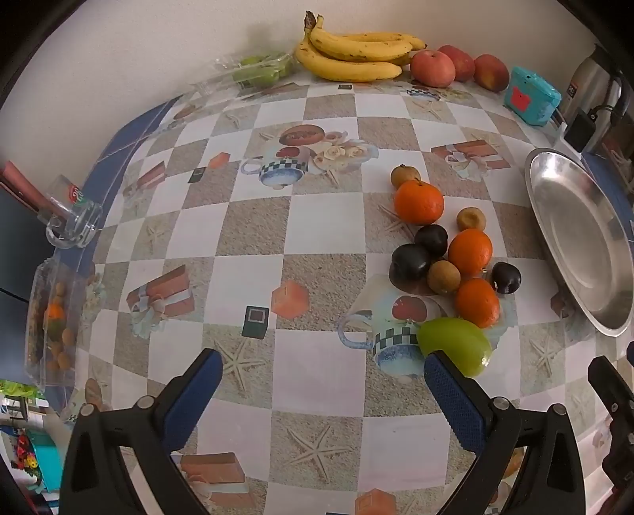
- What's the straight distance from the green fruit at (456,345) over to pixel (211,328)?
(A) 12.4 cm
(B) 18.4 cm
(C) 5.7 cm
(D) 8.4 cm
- B
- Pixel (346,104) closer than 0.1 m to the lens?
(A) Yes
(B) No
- B
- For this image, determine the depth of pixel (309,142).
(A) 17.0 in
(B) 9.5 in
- B
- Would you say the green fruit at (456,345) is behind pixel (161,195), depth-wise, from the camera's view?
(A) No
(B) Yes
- A
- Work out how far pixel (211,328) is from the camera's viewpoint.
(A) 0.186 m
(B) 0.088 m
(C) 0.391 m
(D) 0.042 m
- A
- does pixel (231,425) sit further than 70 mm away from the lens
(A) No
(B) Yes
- B
